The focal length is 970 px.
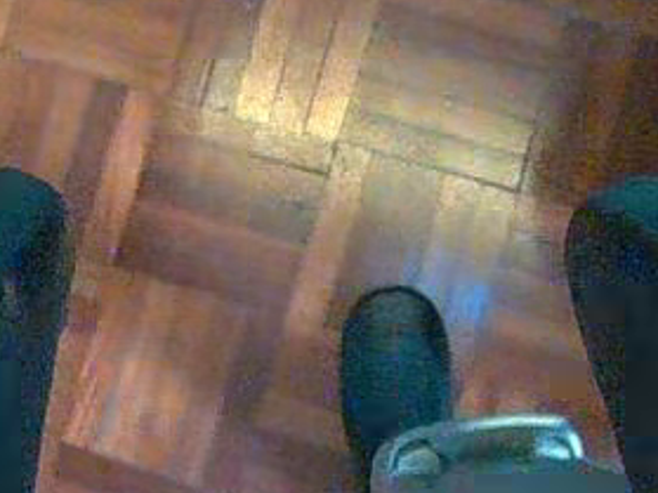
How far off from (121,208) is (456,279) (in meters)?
0.225

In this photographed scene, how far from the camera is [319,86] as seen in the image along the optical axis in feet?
2.063

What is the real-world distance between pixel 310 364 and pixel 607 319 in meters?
0.539

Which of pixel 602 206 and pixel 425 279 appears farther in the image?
pixel 425 279

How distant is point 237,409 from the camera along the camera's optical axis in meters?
0.635

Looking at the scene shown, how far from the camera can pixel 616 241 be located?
0.318 ft

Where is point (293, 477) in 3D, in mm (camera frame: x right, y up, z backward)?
(-24, -149, -636)

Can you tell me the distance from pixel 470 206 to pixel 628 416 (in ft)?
1.767

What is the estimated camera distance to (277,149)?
24.82 inches

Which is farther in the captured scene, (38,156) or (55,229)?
(38,156)

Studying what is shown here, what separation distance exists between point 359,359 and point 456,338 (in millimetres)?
73

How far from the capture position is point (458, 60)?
627mm

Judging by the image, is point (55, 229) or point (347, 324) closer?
point (55, 229)

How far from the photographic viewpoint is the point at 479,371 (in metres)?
0.633

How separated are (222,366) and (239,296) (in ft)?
0.157

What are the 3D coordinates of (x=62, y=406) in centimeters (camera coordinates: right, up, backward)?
(-17.8, -10.7, -63.7)

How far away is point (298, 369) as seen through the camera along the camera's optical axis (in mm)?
634

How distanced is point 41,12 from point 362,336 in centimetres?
30.5

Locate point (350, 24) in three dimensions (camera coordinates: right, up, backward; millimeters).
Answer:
(14, 147, -627)

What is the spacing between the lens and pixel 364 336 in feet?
1.990

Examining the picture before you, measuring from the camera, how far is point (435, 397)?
1.862 ft
